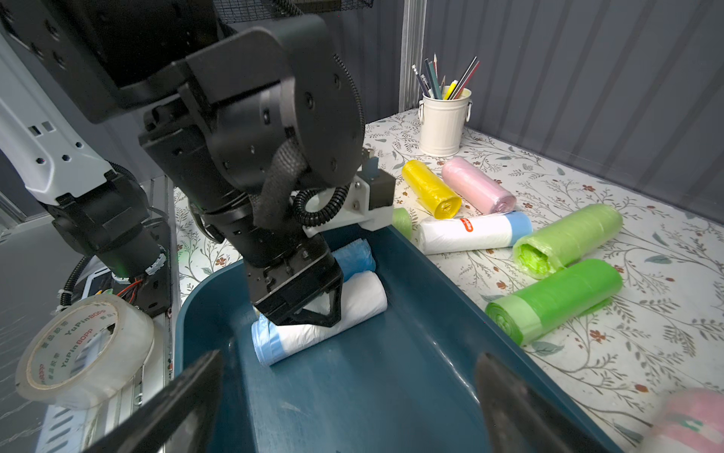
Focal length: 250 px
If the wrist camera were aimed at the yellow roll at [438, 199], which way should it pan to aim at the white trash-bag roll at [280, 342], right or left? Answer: left
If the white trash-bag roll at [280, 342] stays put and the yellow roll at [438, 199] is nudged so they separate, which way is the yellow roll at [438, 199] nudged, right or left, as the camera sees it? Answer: right
